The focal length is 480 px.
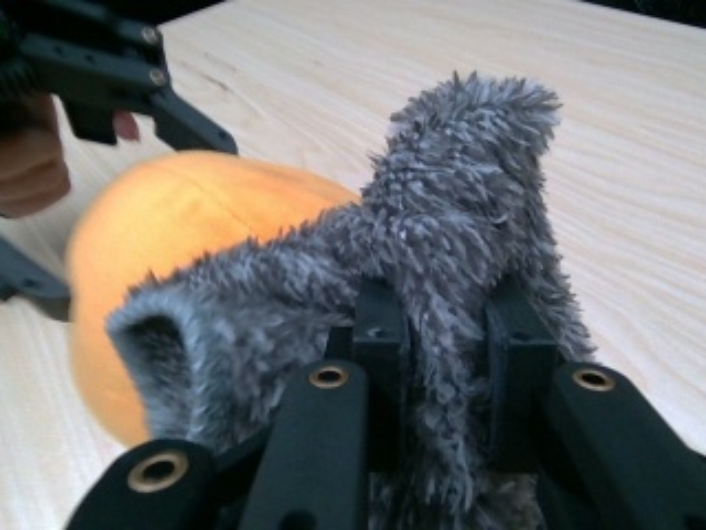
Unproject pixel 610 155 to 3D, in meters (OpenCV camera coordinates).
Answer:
(0.167, -0.071, 0.300)

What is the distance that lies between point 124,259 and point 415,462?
0.281 ft

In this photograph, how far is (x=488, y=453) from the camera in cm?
8.0

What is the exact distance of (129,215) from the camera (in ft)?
0.42

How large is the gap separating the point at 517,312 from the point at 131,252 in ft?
0.30

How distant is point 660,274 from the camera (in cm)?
23.0

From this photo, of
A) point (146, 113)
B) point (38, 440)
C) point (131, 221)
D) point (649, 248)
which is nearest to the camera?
point (131, 221)

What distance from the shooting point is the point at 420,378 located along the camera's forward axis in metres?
0.08

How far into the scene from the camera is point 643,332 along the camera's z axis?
0.21 meters

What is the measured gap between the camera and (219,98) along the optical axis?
41.7 cm

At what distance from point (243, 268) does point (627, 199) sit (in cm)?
25.2

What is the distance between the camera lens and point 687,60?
370 millimetres

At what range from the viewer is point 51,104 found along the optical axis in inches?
8.48

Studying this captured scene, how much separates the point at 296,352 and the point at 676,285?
0.22 metres

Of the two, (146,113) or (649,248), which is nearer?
(146,113)

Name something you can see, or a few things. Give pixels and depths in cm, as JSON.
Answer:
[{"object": "ball", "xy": [170, 221], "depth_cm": 12.2}]

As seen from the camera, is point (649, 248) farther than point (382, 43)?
No

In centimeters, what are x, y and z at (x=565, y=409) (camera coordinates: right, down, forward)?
(2.9, 1.9, 6.2)
